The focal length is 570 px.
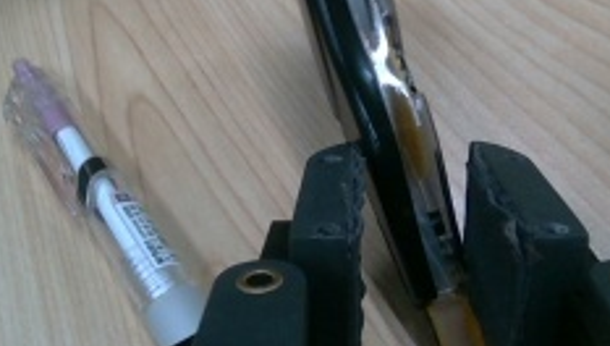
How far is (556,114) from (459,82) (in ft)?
0.081

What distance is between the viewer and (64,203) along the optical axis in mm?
144

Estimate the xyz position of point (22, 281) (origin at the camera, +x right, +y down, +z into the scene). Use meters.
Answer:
(-0.064, 0.025, 0.137)

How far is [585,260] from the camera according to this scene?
0.067 m

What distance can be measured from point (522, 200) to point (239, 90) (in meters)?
0.096

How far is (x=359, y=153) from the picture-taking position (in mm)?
90

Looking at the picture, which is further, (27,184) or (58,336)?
(27,184)

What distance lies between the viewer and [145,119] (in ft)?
0.512

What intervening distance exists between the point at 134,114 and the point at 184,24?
3.4cm

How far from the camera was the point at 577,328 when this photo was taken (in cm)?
6.9

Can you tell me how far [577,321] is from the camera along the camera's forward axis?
6.9cm

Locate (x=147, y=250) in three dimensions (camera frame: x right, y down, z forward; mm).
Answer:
(-32, 16, 124)

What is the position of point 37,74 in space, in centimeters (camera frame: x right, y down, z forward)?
(-7.2, -2.7, 16.2)

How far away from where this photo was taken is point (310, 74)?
151mm

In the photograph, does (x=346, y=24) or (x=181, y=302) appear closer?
(x=346, y=24)

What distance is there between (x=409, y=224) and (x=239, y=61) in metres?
0.089

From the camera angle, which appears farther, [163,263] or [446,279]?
[163,263]

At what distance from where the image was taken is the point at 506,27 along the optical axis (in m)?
0.145

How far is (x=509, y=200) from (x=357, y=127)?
0.026 metres

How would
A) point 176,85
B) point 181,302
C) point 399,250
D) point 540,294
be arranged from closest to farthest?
point 540,294, point 399,250, point 181,302, point 176,85

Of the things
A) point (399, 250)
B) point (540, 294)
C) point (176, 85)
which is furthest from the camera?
point (176, 85)

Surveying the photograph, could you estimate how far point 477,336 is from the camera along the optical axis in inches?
3.78

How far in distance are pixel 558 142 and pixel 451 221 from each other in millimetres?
49
